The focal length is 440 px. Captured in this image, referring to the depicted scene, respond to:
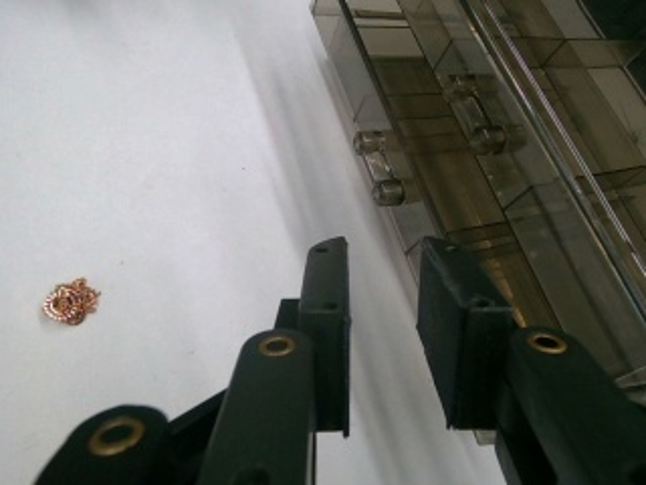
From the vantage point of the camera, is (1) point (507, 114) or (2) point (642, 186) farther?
(2) point (642, 186)

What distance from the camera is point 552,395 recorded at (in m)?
0.057

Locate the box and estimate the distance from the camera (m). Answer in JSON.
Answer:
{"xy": [548, 152], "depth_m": 0.142}

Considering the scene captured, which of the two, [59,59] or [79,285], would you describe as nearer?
[79,285]

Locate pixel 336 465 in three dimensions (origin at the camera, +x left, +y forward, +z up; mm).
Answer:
(-6, 181, -93)

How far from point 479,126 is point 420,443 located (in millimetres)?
138

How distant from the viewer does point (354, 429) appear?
18.9 cm

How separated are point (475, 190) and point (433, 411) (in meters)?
0.103

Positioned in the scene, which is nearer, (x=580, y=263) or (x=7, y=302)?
(x=580, y=263)

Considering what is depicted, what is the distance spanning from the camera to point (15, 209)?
19.3cm

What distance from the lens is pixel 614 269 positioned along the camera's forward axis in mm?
130

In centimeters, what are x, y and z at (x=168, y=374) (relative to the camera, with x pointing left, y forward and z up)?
(6.2, 18.1, -5.4)

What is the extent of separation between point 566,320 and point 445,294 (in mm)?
95

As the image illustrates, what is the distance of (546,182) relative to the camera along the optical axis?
0.146 metres

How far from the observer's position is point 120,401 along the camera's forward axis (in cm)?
17.3

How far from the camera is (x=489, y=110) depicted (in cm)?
16.3

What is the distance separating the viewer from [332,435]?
0.610ft

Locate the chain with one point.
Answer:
(71, 302)

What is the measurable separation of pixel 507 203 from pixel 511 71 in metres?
0.047
